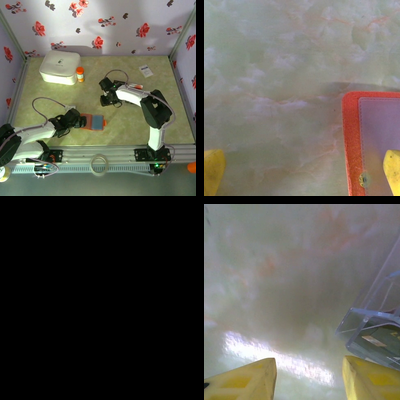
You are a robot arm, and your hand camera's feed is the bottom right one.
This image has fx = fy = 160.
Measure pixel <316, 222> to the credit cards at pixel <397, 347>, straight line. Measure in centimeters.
8.5
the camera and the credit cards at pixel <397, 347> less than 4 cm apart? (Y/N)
N.
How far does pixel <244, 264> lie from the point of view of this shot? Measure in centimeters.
11.0
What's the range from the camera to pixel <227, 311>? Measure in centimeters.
11.7
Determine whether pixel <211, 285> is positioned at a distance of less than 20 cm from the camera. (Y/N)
Y.
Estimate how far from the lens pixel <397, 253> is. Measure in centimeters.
9.7
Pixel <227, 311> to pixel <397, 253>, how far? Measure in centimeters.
12.1
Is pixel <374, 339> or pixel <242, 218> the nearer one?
pixel <374, 339>
